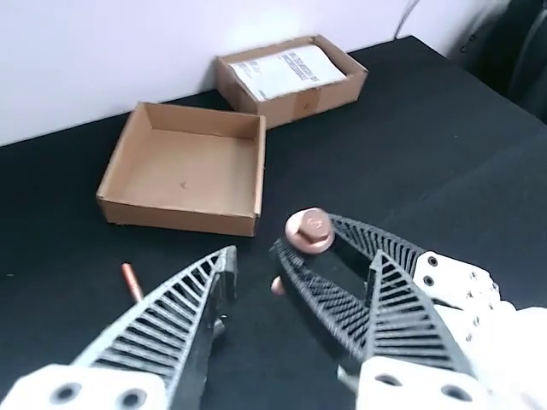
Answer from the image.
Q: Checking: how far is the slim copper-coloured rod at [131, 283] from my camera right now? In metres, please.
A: I'd say 0.353 m.
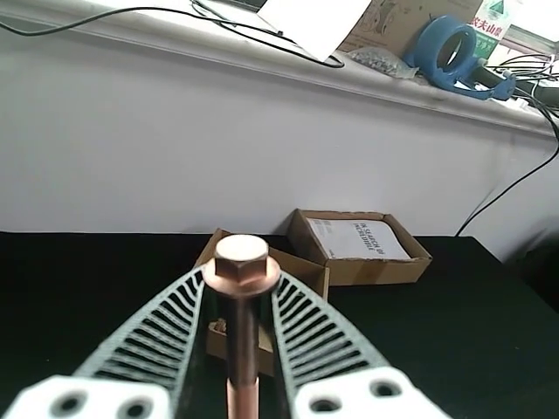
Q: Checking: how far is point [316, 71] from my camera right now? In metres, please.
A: I'd say 0.439 m.
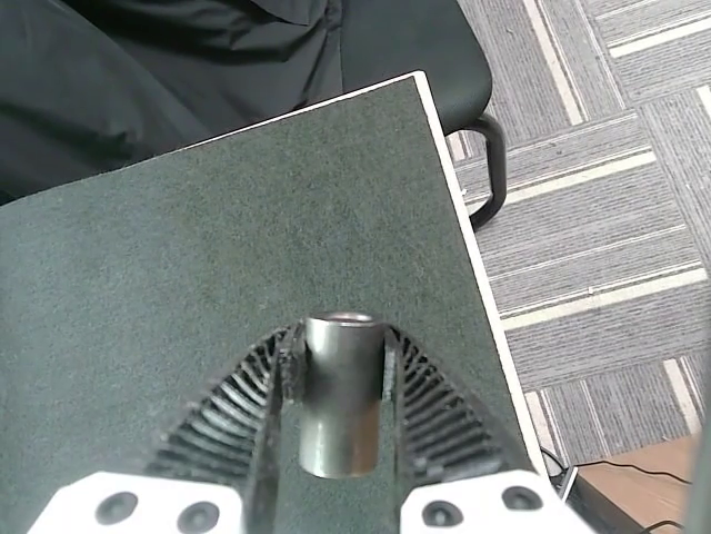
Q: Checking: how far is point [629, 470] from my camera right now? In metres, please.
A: I'd say 0.684 m.
